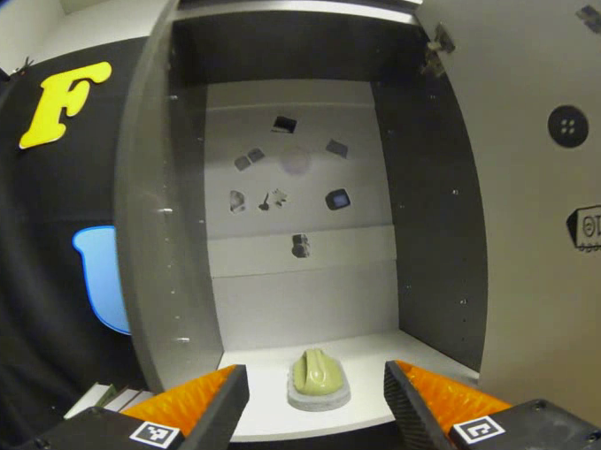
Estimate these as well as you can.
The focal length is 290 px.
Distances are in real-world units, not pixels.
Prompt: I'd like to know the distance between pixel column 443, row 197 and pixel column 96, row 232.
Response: Around 73 centimeters, point to point.

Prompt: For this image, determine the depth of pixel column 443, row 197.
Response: Around 37 centimeters.

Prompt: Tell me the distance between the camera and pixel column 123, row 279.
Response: Maybe 20 centimeters.

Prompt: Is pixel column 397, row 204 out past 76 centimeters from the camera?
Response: No

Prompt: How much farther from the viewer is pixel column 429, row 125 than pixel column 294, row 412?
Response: I'd say 11 centimeters.

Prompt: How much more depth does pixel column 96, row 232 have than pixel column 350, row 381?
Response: It's 22 centimeters deeper.

